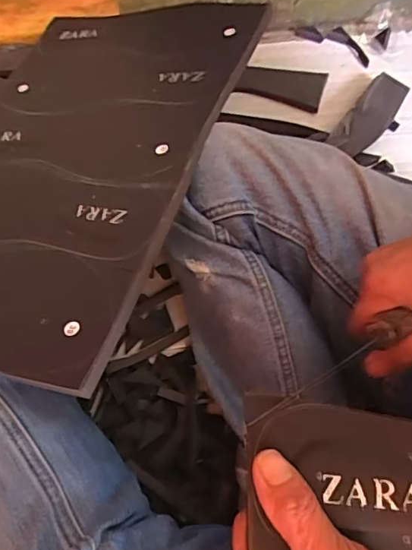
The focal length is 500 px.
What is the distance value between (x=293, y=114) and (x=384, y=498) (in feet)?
1.61

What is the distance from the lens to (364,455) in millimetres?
230

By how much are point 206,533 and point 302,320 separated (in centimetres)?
18.8

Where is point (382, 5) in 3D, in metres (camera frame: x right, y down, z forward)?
(0.219, -0.330, 0.681)

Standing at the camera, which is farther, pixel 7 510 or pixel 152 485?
pixel 152 485

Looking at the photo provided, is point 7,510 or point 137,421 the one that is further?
point 137,421

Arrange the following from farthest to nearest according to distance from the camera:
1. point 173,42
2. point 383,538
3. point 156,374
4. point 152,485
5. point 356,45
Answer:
point 356,45, point 173,42, point 156,374, point 152,485, point 383,538

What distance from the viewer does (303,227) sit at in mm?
397

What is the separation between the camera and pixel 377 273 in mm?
304

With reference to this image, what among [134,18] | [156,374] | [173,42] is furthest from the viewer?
[134,18]

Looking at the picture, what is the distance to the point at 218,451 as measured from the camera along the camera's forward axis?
407mm

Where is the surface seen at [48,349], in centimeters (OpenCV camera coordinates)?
(-9.9, 4.9, 30.2)

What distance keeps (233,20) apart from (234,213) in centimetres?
23.3

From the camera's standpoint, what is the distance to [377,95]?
62.2 cm

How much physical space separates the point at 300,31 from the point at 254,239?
0.40 meters

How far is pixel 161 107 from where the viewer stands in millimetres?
455

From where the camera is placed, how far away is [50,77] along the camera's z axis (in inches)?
21.03

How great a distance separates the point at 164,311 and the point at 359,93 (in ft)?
1.24

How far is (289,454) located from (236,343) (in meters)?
0.18

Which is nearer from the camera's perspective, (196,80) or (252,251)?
(252,251)

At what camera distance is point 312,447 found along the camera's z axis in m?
0.23

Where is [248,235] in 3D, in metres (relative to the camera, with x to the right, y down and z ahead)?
(0.033, -0.027, 0.403)

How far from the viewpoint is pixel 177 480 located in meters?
0.40
